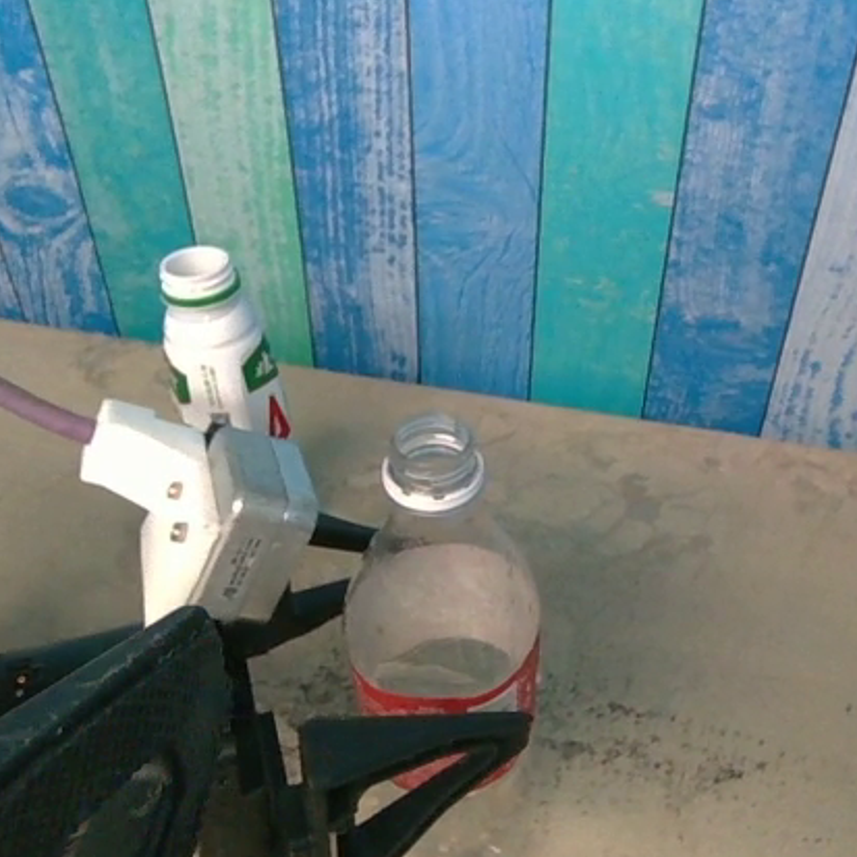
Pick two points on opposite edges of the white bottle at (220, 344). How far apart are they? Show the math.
Physical size ≈ 5.2 cm
Endpoints: (167, 355), (265, 335)
Size in the image = √((265 − 167)² + (355 − 335)²) = 100 px
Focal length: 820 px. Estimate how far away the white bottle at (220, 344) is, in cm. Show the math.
Distance = focal length × physical size ÷ size in the image = 820 × 5.2 ÷ 100 = 42.6 cm
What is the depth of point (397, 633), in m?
0.265
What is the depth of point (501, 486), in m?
0.587
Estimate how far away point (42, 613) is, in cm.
48.4
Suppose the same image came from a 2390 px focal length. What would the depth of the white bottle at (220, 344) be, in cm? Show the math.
Distance = focal length × physical size ÷ size in the image = 2390 × 5.2 ÷ 100 = 124.3 cm
